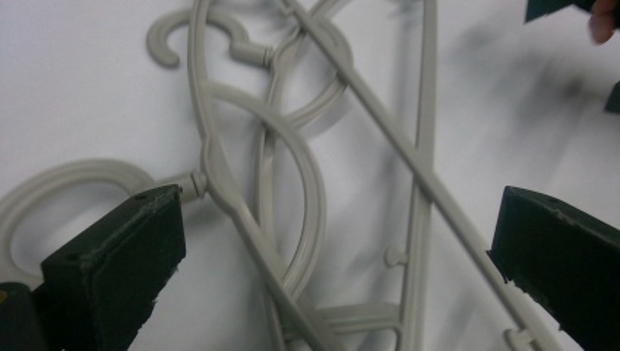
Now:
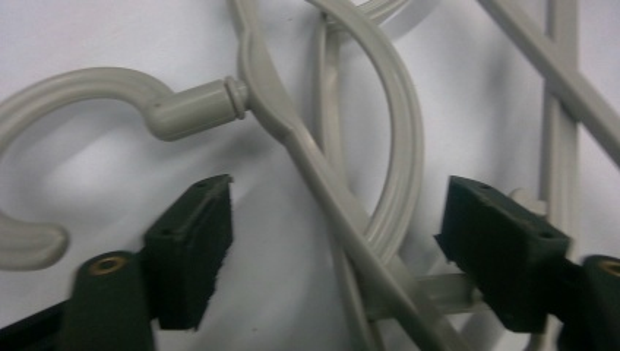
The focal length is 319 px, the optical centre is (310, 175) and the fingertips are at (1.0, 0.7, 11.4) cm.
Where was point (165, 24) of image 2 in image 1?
[145, 119]
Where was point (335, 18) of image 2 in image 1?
[270, 125]
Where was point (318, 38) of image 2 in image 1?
[259, 136]
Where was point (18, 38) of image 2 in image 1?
[25, 129]
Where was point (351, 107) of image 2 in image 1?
[282, 186]
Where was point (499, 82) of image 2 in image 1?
[390, 170]
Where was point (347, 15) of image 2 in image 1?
[277, 123]
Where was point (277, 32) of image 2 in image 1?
[230, 128]
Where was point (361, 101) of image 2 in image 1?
[290, 181]
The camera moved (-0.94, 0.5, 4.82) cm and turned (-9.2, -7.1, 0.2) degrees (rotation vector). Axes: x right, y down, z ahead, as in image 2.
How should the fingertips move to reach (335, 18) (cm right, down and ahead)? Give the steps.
In image 1: (270, 125)
Lens distortion: small
Corrected for the turn = (270, 125) rotated by (9.2, 7.1, -0.2) degrees = (309, 71)
Parallax in y = 71 - 18 = 53 px
Pixels from centre = 71 - 175 = -104 px
Depth = (focal length * move down - pixels from centre * move ahead) / parallax = (319 * 0.5 - (-104) * 4.82) / 53 = (159.5 - (-501.28)) / 53 = 660.78 / 53 = 12.5 cm
Right of the camera = (x - centre x) * depth / focal length = (335 - 310) * 12.5 / 319 = 1.0 cm
Down from the camera = (y - centre y) * depth / focal length = (18 - 175) * 12.5 / 319 = -6.2 cm
From the fingertips = (right, down, depth) - fingertips = (1.0, -6.2, 12.5) - (1.0, 0.7, 11.4) = (0.0, -6.9, 1.1) cm
Is that point where the fingertips would close? no
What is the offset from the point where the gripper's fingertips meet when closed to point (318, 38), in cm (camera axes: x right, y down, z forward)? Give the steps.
In image 1: (259, 136)
Lens distortion: small
Corrected for the turn = (259, 136) rotated by (9.2, 7.1, -0.2) degrees = (298, 83)
Parallax in y = 83 - 38 = 45 px
Pixels from centre = 83 - 175 = -92 px
Depth = (focal length * move down - pixels from centre * move ahead) / parallax = (319 * 0.5 - (-92) * 4.82) / 45 = (159.5 - (-443.44)) / 45 = 602.94 / 45 = 13.4 cm
Right of the camera = (x - centre x) * depth / focal length = (318 - 310) * 13.4 / 319 = 0.3 cm
Down from the camera = (y - centre y) * depth / focal length = (38 - 175) * 13.4 / 319 = -5.8 cm
From the fingertips = (right, down, depth) - fingertips = (0.3, -5.8, 13.4) - (1.0, 0.7, 11.4) = (-0.7, -6.5, 2.0) cm
Is that point where the fingertips would close? no
